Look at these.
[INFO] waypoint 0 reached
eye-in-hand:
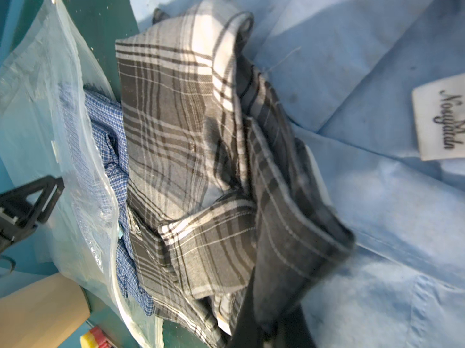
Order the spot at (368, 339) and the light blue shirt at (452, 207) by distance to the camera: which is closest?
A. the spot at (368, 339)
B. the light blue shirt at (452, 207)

B

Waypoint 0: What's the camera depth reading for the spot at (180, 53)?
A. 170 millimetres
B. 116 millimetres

B

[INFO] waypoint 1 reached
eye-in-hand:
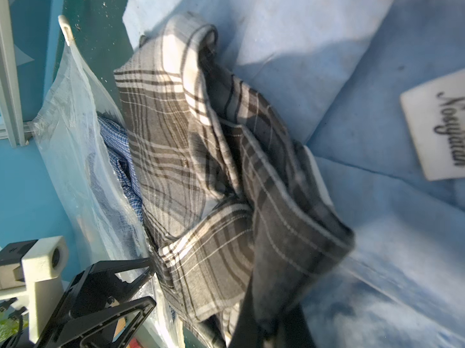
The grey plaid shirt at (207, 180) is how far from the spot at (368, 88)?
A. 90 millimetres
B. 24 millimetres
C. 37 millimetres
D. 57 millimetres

A

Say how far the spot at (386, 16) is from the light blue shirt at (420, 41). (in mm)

14 millimetres

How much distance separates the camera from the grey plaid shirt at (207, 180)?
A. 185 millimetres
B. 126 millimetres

B

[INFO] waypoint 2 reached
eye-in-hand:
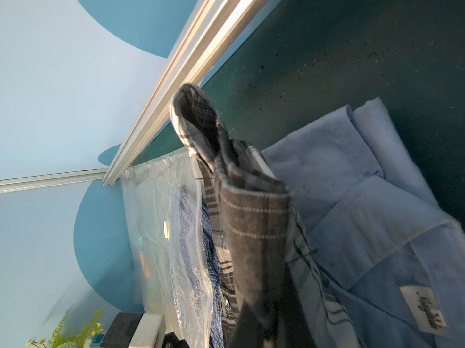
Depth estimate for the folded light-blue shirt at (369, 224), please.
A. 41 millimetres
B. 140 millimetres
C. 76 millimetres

B

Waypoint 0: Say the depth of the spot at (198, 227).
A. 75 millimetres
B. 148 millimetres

B

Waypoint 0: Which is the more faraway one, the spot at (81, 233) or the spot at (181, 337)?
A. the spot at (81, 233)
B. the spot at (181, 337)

A

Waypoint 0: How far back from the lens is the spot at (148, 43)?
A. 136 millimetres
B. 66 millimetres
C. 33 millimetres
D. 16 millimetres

A

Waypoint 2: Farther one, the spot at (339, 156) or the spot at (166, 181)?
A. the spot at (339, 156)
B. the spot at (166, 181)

B

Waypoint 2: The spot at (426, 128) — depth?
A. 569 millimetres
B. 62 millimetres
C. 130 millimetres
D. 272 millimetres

C

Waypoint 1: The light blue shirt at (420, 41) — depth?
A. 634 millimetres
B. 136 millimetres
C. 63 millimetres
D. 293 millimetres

C

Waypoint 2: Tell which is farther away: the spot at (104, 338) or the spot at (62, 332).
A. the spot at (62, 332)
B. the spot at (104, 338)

A

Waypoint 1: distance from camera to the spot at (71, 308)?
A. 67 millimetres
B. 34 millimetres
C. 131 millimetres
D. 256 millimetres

D

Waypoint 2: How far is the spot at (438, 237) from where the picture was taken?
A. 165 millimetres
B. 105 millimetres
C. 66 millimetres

B

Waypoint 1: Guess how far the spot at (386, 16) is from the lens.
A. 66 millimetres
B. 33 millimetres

A

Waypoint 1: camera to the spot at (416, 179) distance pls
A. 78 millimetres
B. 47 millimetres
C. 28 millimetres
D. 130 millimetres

A

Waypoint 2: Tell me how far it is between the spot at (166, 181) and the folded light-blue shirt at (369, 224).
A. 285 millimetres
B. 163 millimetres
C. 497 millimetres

C

